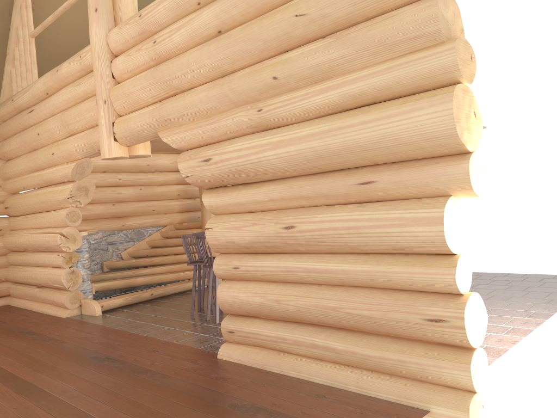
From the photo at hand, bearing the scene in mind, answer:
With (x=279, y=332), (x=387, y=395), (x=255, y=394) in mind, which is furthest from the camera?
(x=279, y=332)

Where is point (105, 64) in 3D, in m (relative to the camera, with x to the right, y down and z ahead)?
(-2.54, -2.12, 7.09)

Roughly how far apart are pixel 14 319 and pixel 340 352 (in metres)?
7.14

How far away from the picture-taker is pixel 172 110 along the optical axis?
235 inches

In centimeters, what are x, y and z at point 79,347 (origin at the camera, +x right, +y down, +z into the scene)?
(-270, 187, 653)

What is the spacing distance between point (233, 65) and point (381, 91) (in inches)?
77.0

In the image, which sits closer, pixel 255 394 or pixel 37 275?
pixel 255 394

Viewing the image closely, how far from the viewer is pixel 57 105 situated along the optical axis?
856 cm

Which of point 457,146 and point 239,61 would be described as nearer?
point 457,146

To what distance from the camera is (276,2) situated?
487cm

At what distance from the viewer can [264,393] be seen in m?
4.34

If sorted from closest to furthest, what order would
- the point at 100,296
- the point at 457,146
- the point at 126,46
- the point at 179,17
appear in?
the point at 457,146
the point at 179,17
the point at 126,46
the point at 100,296

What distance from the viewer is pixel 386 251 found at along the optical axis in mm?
4068

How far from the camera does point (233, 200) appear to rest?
5406 mm

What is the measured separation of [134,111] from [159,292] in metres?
4.18

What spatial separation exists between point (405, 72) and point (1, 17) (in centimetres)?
941

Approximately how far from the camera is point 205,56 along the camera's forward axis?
5.45m

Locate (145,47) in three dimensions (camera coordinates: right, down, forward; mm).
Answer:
(-1773, -2150, 6430)

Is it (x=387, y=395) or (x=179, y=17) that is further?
(x=179, y=17)

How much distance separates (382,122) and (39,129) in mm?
7385

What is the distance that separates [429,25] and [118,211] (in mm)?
8709

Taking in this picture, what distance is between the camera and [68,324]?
26.6ft

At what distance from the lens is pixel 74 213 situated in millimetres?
8751
